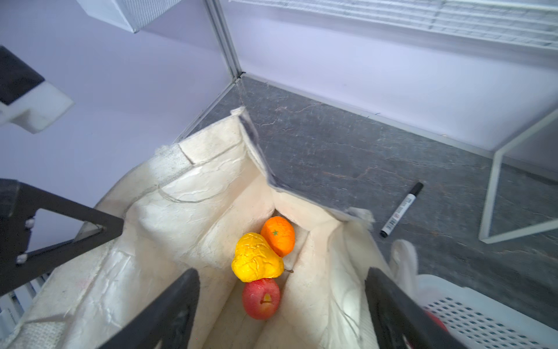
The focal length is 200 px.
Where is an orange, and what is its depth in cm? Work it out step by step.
Pixel: (279, 236)
Edge pixels: (268, 220), (292, 250)
Size in the image = √((292 − 268)² + (250 − 220)²) = 38 px
Actual size ≈ 6.7 cm
Distance from the camera = focal length × actual size ÷ size in the image = 200 × 6.7 ÷ 38 = 35.3 cm
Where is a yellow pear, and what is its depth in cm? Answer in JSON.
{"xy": [256, 259], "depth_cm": 29.9}
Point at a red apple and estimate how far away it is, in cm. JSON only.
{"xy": [261, 302], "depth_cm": 30.6}
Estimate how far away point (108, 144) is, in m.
0.475
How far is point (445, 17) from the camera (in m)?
0.215
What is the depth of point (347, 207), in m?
0.414
